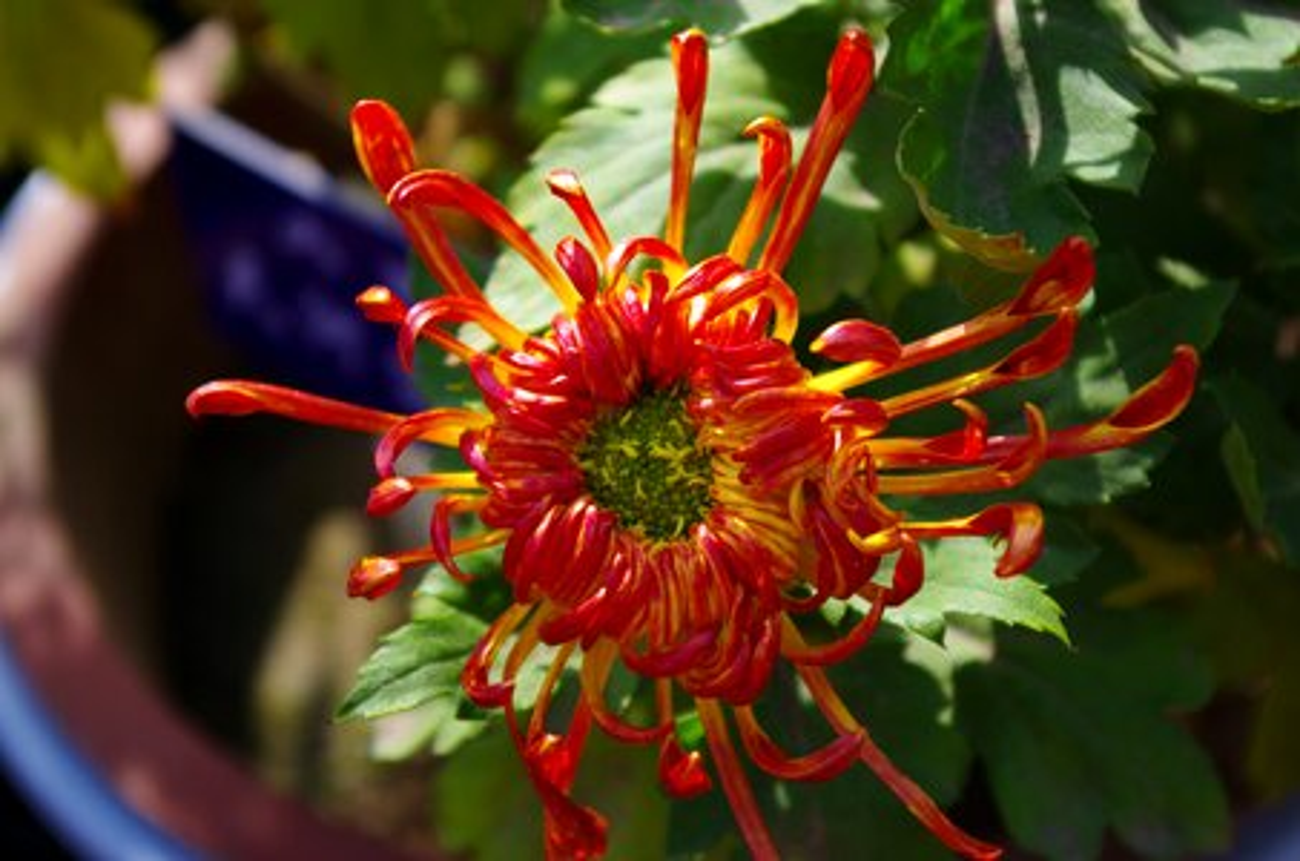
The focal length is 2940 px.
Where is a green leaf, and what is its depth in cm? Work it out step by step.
Location: (718, 170)
Edge pixels: (509, 199), (891, 139)
Size in the image = sqrt((891 - 509)**2 + (199 - 139)**2) = 387 px
True size ~ 4.3 cm
Depth = focal length * true size / size in the image = 2940 * 4.3 / 387 = 32.7 cm
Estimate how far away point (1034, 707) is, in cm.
34.0
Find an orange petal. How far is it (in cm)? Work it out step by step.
Location: (822, 144)
Edge pixels: (773, 271), (865, 33)
Size in the image = sqrt((865 - 773)**2 + (271 - 33)**2) = 255 px
True size ~ 2.4 cm
Depth = focal length * true size / size in the image = 2940 * 2.4 / 255 = 27.7 cm
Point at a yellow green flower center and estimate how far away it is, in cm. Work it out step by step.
Location: (650, 466)
Edge pixels: (627, 408), (678, 538)
Size in the image = sqrt((678 - 627)**2 + (538 - 408)**2) = 140 px
True size ~ 1.4 cm
Depth = focal length * true size / size in the image = 2940 * 1.4 / 140 = 29.4 cm
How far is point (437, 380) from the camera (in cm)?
32.1
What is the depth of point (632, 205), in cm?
31.5
